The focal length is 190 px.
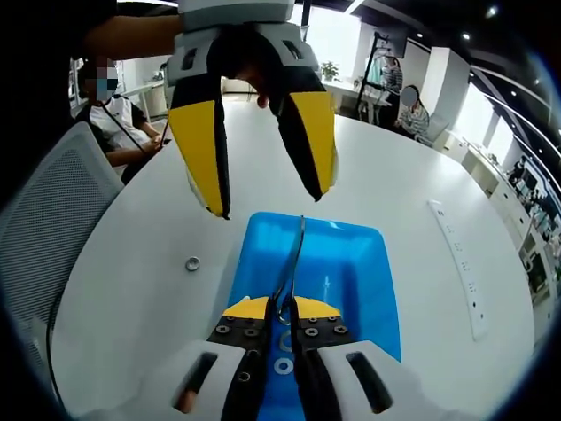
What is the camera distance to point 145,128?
71.7 cm

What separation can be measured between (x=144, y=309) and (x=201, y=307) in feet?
0.21

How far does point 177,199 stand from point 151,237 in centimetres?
6.8

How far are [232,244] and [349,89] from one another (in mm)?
2220

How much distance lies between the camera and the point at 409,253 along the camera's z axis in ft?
0.69

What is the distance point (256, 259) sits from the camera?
0.18 metres

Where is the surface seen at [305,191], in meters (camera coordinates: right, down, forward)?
(0.036, -0.029, 0.274)

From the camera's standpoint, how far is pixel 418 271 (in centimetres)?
18.8

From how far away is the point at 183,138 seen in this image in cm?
6.3

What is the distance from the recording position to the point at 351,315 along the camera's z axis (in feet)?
0.48

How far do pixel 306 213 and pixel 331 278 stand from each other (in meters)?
0.09

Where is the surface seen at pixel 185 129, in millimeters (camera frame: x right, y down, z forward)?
(-38, -32, 63)

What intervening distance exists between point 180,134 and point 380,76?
6.193 feet

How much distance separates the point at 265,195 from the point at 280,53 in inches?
7.67

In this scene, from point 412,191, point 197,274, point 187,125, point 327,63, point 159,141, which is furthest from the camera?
point 327,63

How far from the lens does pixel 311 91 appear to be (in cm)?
7.4

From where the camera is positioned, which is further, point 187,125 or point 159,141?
point 159,141

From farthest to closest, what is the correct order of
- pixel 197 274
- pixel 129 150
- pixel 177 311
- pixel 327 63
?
pixel 327 63, pixel 129 150, pixel 197 274, pixel 177 311

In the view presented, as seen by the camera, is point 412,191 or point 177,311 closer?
point 177,311

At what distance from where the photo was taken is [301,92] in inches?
2.87

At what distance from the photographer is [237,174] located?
0.29 metres

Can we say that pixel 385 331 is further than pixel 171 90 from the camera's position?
Yes

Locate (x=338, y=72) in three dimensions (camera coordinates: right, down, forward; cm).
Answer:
(89.7, -219.0, 226.4)
